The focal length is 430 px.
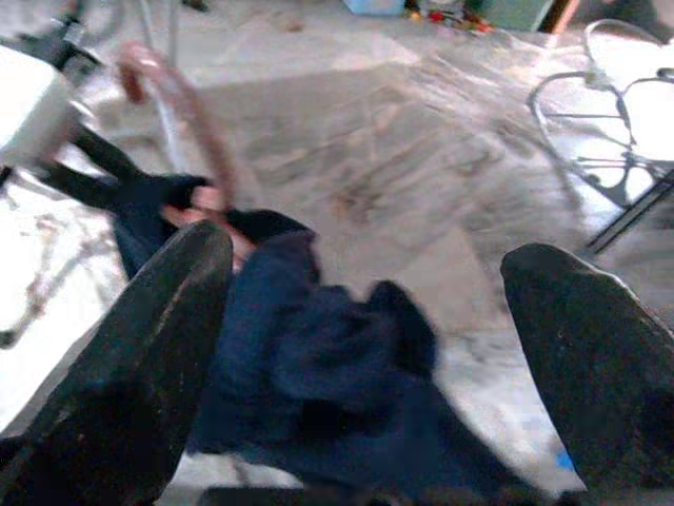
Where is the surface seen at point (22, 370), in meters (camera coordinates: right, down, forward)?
(-0.584, 0.228, 0.788)

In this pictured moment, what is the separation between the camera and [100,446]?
6.1 cm

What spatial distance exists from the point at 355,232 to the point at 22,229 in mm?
780

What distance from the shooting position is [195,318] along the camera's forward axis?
7.4cm

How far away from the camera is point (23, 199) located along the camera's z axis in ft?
3.34

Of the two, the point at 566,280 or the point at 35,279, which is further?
the point at 35,279

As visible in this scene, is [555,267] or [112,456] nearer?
[112,456]

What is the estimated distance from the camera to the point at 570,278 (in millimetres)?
78

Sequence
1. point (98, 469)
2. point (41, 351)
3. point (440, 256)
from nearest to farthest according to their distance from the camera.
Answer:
point (98, 469)
point (41, 351)
point (440, 256)

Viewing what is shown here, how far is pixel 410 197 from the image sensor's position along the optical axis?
1.24 metres

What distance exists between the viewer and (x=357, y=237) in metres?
1.10

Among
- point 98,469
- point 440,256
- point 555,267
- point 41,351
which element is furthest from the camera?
point 440,256

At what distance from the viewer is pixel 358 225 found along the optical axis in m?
1.13

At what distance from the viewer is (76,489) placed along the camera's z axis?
6.0 centimetres

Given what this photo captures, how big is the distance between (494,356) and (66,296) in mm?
931

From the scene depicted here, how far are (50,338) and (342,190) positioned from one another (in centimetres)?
77.0

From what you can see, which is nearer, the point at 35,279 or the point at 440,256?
the point at 35,279

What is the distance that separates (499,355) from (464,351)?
0.273 feet

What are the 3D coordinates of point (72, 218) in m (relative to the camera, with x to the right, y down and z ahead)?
(-0.630, -0.069, 1.008)

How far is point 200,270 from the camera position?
7.7 cm

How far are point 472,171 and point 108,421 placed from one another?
4.670 feet

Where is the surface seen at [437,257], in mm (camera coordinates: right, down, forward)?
(260, 26, 1108)
